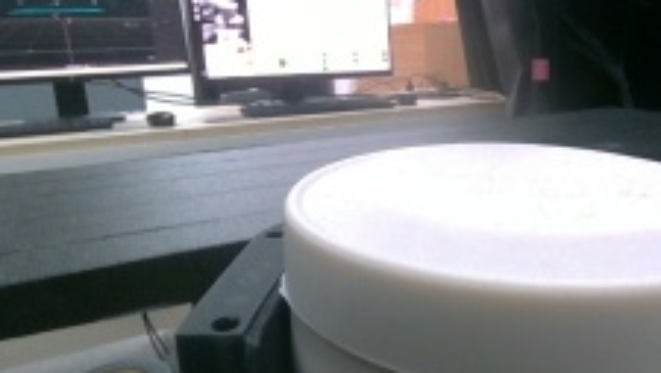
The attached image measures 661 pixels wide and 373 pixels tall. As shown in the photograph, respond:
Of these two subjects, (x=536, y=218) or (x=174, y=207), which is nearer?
(x=536, y=218)

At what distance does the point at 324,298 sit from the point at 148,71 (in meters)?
1.921

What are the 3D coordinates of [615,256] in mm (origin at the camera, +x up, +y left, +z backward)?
(-7, -27, -58)

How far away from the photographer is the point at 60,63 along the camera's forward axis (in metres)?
1.797

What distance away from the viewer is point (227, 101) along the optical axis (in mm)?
2042

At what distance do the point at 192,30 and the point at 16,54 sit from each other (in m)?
0.424

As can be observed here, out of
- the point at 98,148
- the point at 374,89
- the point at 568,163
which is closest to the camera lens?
the point at 568,163

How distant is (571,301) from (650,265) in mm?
10

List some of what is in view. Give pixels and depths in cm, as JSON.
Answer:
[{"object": "white-lidded jar", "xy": [530, 350], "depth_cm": 5.4}]

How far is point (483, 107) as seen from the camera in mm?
1988

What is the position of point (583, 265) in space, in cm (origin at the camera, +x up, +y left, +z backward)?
(-0.7, -2.4, -5.7)

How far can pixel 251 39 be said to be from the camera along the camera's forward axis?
1932 millimetres

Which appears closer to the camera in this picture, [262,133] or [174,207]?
[174,207]

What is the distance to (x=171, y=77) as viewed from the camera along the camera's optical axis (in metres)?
1.979

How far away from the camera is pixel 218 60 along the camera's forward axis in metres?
1.913

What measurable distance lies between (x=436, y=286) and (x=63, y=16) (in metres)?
1.910

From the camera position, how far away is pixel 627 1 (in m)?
1.520

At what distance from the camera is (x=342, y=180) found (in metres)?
0.085
